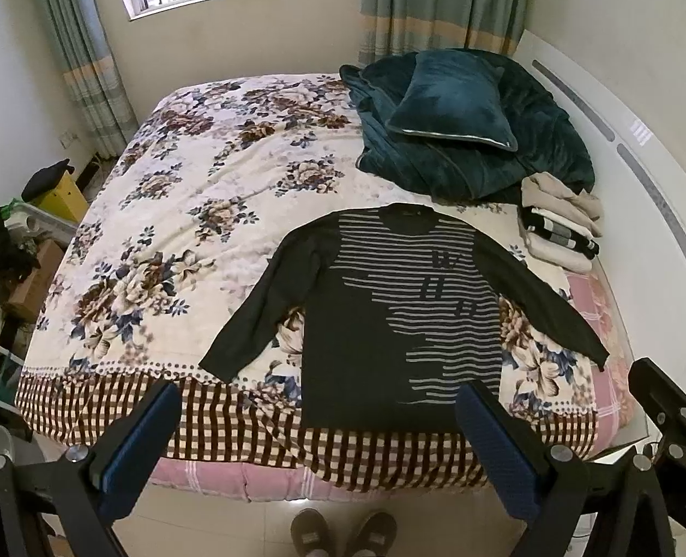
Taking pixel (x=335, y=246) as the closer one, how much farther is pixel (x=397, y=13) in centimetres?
40.9

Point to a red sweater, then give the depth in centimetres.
red sweater not found

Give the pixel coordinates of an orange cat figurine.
not visible

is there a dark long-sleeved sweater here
yes

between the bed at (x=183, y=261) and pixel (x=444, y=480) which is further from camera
bed at (x=183, y=261)

